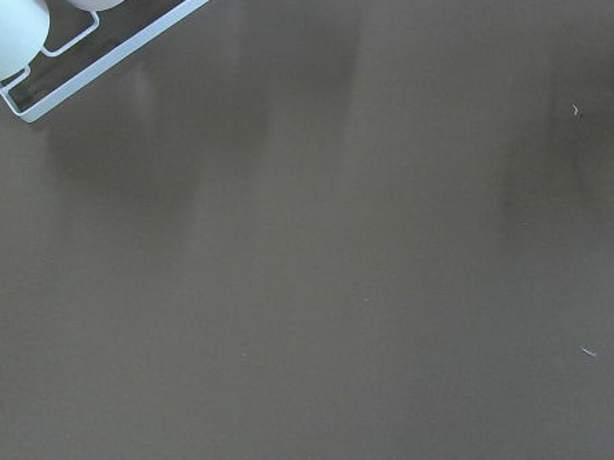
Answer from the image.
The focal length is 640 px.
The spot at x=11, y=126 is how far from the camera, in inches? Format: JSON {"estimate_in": 18.7}
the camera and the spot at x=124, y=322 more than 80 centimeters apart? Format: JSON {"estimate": false}
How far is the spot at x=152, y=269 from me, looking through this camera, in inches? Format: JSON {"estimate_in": 17.4}
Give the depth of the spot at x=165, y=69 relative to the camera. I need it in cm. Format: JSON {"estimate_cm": 47.2}
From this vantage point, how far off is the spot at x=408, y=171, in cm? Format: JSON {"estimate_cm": 43.8}
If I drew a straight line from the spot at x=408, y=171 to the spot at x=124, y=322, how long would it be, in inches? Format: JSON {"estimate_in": 8.5}
